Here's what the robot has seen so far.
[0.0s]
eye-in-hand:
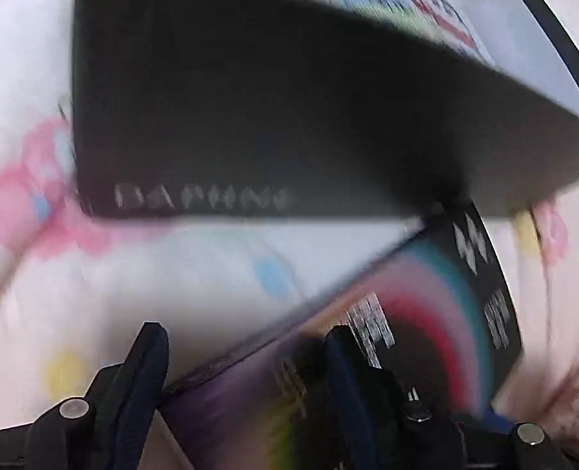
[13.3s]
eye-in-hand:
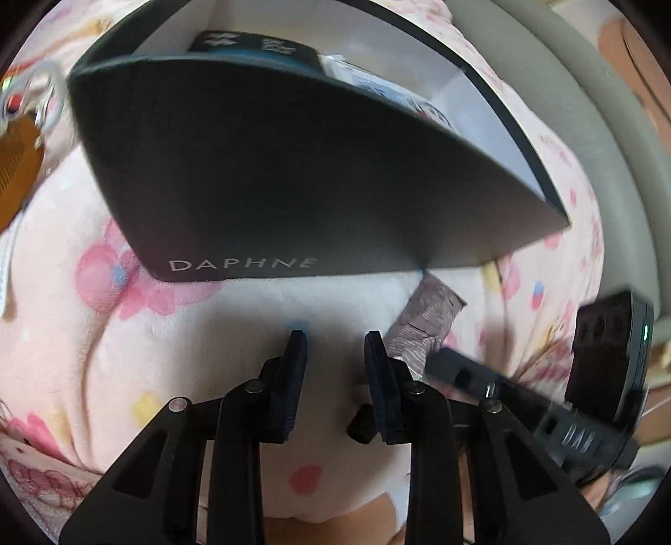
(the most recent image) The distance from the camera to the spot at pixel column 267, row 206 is 0.08 meters.
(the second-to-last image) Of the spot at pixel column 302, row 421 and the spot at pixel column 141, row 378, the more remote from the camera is the spot at pixel column 302, row 421.
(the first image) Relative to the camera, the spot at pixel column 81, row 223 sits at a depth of 0.15 meters.
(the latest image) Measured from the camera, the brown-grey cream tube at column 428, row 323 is 0.16 meters away.
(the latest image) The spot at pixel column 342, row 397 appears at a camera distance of 0.14 meters.
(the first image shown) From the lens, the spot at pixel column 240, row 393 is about 0.12 meters away.
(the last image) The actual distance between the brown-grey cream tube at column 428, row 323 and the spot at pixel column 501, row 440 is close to 0.11 meters.
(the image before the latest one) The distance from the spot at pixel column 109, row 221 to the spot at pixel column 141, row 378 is 0.09 meters.
